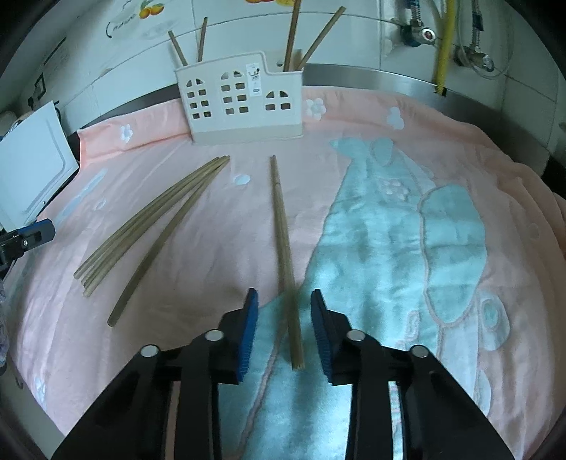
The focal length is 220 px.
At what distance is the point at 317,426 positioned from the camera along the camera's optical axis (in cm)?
8.3

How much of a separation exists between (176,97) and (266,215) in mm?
344

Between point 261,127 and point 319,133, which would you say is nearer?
point 261,127

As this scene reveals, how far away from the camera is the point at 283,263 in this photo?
0.155 metres

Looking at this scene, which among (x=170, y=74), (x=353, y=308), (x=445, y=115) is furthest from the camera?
(x=170, y=74)

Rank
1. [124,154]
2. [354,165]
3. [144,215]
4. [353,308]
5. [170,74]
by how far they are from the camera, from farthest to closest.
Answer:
[124,154], [170,74], [354,165], [144,215], [353,308]

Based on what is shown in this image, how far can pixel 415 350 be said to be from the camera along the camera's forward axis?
6.4 centimetres

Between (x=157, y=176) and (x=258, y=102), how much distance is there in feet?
0.592

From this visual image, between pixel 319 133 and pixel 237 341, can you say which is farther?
pixel 319 133

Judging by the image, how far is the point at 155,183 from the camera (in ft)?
0.839

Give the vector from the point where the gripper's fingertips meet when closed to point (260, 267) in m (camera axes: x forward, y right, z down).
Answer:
(0.028, -0.017, -0.017)

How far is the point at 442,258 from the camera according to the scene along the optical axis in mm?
144

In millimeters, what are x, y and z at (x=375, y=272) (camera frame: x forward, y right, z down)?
(142, 66, 23)

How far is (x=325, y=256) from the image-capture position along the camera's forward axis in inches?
6.25

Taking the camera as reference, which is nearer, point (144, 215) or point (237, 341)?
point (237, 341)

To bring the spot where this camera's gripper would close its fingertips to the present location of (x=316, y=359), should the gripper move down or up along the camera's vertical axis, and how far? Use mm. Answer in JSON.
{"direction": "down", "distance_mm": 32}

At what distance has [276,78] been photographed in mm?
239

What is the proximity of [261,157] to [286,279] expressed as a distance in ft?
0.613

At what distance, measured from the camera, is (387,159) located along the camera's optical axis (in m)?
0.260

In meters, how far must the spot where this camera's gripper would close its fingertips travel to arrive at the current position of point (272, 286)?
0.019

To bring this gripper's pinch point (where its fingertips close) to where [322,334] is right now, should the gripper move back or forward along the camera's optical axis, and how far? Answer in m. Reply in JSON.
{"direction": "back", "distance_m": 0.041}

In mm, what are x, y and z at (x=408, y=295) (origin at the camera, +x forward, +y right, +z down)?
(129, 87, 38)

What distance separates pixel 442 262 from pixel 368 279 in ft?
0.236

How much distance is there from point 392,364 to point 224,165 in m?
0.271

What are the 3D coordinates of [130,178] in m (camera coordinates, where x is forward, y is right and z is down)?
(0.281, -0.248, -0.102)

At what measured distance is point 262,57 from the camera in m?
0.212

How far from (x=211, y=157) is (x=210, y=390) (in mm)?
299
